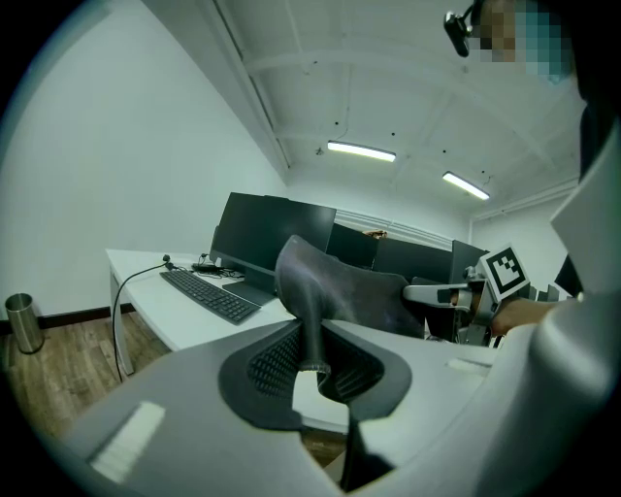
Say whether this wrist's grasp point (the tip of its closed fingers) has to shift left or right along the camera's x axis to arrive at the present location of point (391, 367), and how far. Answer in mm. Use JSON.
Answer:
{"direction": "right", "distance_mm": 24}

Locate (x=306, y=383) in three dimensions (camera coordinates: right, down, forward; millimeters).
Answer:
(-8, 256, 215)

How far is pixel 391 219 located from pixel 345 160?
180.1cm

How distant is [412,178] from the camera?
9.608 ft

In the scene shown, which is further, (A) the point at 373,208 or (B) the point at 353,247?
(A) the point at 373,208

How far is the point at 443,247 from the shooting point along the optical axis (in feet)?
9.182

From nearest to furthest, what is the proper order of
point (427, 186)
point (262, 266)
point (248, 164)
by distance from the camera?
point (262, 266) < point (248, 164) < point (427, 186)

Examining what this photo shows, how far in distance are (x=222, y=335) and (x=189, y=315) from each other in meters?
0.112

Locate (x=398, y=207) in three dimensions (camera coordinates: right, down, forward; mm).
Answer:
(2108, -969, 3133)

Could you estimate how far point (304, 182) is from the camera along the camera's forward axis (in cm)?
371.7

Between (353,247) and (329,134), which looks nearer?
(353,247)

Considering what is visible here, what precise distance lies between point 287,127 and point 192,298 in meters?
3.678

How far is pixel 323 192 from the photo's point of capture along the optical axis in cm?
354.4

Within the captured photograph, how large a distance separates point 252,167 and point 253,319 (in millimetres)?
2648

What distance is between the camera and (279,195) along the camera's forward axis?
3.566 meters

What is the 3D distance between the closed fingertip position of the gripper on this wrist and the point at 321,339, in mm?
19

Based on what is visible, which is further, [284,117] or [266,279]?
[284,117]

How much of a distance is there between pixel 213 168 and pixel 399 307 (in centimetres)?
219.4

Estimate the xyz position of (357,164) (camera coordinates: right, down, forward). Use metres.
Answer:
(1.159, -2.042, 3.216)

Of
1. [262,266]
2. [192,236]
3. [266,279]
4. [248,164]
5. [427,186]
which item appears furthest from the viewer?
[427,186]

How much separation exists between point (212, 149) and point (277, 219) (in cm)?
172.7

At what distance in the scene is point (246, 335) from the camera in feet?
0.241

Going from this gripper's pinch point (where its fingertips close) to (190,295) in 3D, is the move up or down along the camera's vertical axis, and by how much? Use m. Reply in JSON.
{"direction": "down", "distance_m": 0.098}

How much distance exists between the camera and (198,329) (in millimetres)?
268

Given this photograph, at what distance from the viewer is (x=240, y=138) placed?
1.801m

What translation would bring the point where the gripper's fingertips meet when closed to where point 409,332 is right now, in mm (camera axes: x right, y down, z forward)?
(141, 74, 66)

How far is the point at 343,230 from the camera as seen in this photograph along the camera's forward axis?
0.947m
